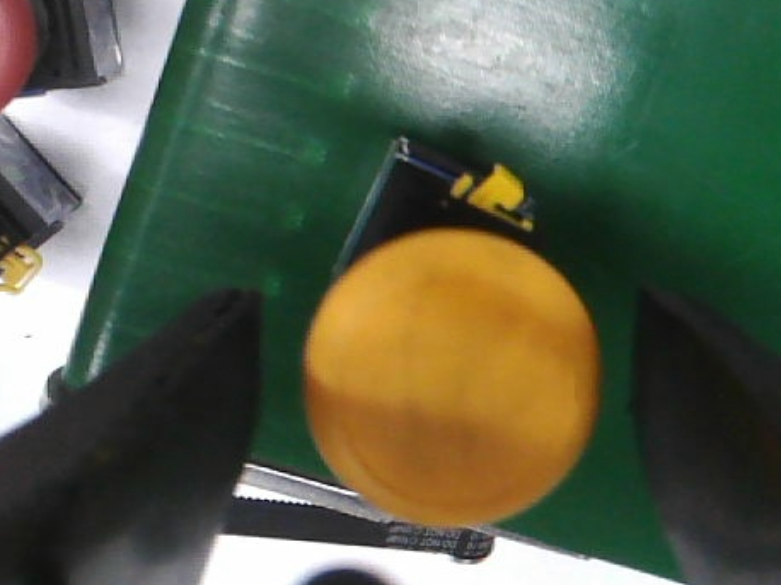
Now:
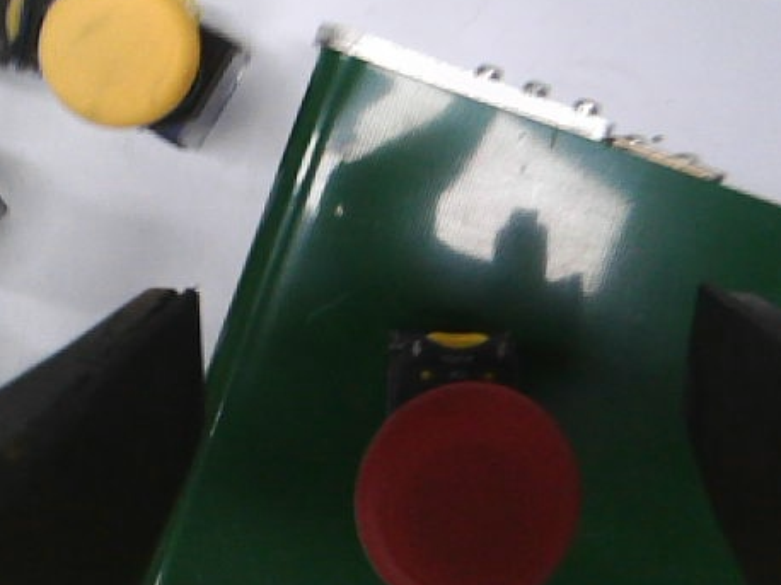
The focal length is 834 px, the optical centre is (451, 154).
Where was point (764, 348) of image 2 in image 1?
on the gripper
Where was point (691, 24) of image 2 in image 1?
out of view
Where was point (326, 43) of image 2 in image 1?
out of view
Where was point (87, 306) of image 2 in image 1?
out of view
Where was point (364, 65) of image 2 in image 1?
out of view
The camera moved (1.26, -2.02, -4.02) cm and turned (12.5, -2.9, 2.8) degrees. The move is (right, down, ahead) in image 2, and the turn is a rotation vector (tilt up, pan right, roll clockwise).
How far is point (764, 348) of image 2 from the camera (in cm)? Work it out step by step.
Same point in image 1: it moves with the camera, so can't triangulate
Depth ≈ 9.7 cm
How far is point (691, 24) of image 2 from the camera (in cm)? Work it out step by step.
Same point in image 1: out of view, so can't triangulate
Depth ≈ 29.1 cm
